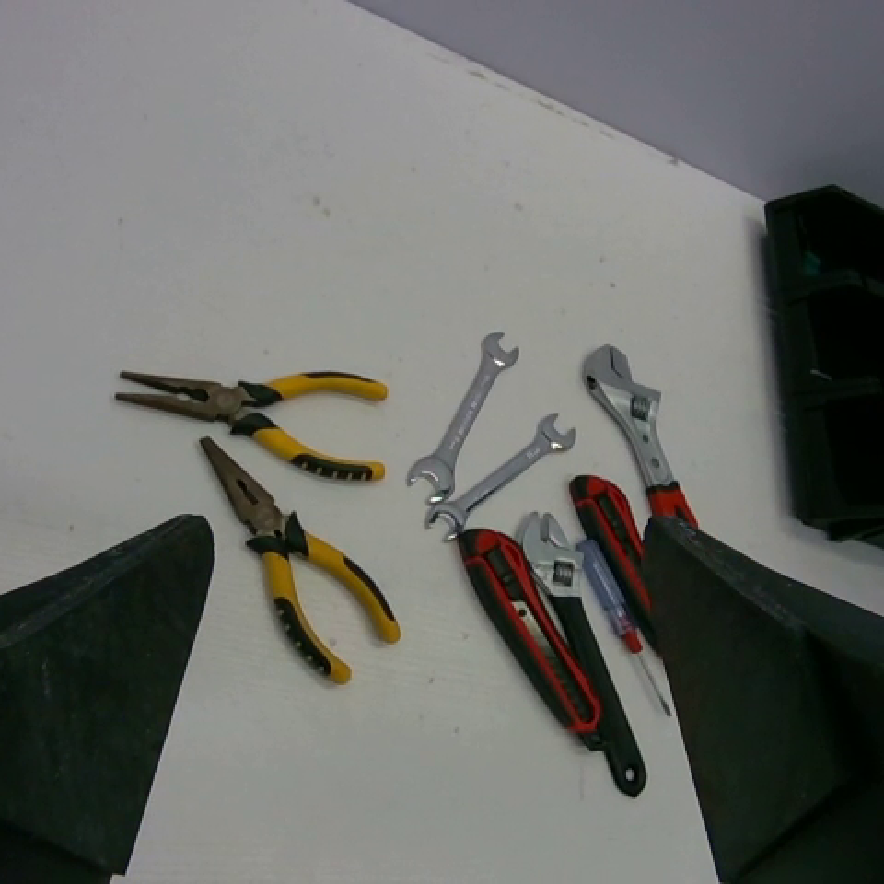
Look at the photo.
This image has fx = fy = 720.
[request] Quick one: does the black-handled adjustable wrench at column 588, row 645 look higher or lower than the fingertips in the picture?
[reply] The black-handled adjustable wrench at column 588, row 645 is lower in the picture.
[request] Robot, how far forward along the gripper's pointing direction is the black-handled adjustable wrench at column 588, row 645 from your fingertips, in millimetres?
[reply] Roughly 120 millimetres.
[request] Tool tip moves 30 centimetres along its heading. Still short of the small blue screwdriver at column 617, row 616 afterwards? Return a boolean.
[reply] false
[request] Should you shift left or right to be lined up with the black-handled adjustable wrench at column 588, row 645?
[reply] Easy: right.
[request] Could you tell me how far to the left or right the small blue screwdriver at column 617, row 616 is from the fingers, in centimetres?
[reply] From here, 12 centimetres right.
